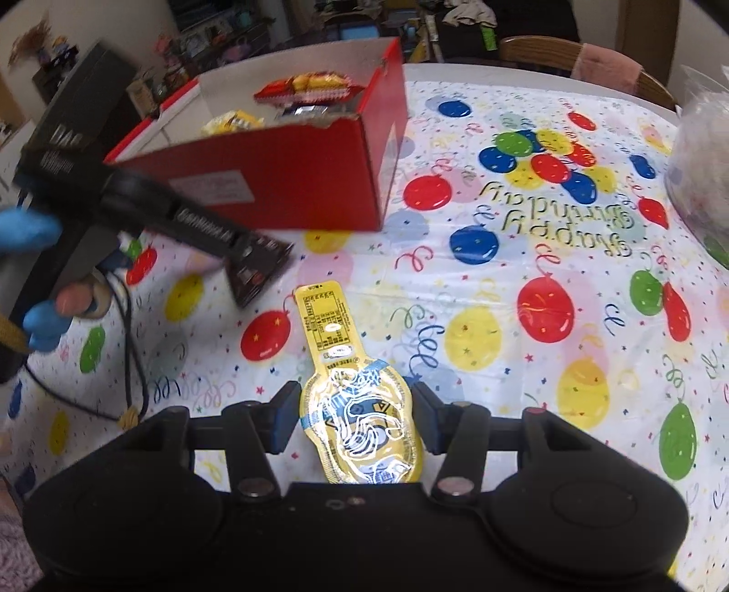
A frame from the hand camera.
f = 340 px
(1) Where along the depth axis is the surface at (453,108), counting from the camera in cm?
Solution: 36.6 cm.
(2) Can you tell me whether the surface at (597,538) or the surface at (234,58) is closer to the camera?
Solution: The surface at (597,538).
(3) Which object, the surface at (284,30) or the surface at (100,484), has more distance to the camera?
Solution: The surface at (284,30).
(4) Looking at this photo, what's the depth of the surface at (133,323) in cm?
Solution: 26.9 cm.
